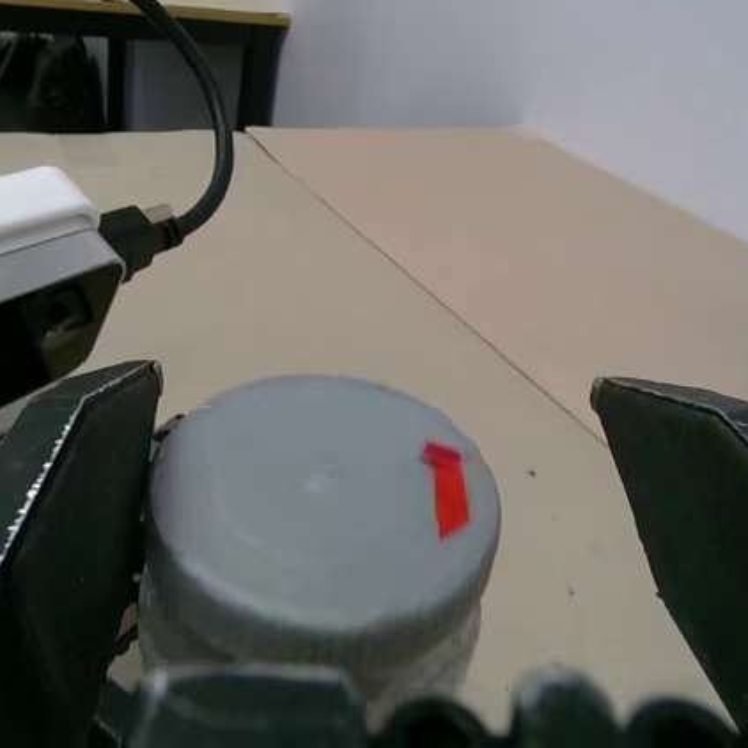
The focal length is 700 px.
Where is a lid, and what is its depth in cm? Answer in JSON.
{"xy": [319, 500], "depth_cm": 8.2}
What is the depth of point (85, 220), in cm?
14.6
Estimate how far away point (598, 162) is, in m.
0.790
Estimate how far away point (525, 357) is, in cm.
42.9
